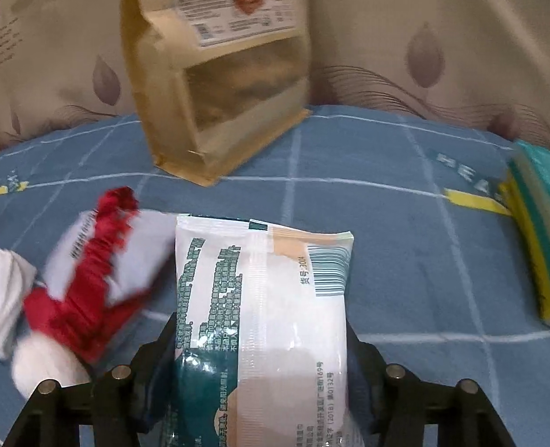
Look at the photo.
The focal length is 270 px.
the depth at the red Santa hat at (82, 301) (metres)? Round it. Reply in plain English. -> In camera coordinates, the red Santa hat at (82, 301) has a depth of 0.10 m.
Of the white-and-teal wipes pack at (264, 283) and the blue checked cloth at (414, 221), which lies nearer to the camera? Reply in plain English. -> Checking the white-and-teal wipes pack at (264, 283) against the blue checked cloth at (414, 221), the one with less depth is the white-and-teal wipes pack.
What depth does the camera see the tall kraft paper bag at (215, 58) at (metres)? Round it. Reply in plain English. -> The camera sees the tall kraft paper bag at (215, 58) at a depth of 0.16 m.
Where along the depth axis is the spot at (355, 308), counting from the camera (metres)? Round it. Reply in plain English. -> The spot at (355, 308) lies at roughly 0.13 m from the camera.
Where along the depth axis is the spot at (47, 358), counting from the camera (metres)? Round it. Reply in plain English. -> In camera coordinates, the spot at (47, 358) has a depth of 0.08 m.
